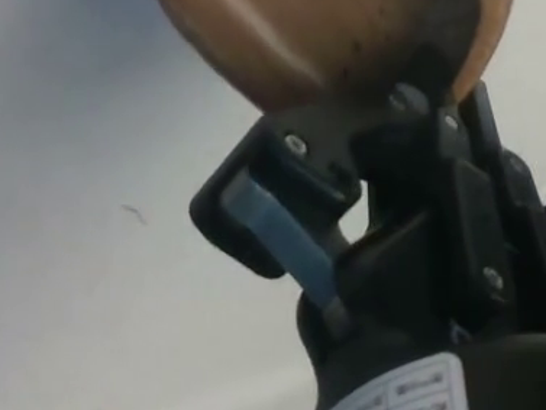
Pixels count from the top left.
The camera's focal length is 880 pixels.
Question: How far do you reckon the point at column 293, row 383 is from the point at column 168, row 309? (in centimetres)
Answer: Roughly 11.7cm in a straight line.

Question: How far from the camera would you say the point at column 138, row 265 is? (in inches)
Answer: 15.5in.

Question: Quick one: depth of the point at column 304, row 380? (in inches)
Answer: The camera is 20.0in from the point at column 304, row 380.

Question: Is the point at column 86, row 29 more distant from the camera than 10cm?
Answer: yes

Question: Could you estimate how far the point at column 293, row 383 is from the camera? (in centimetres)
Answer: 50.5cm or so.

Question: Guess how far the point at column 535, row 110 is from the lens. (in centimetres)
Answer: 43.4cm from the camera.

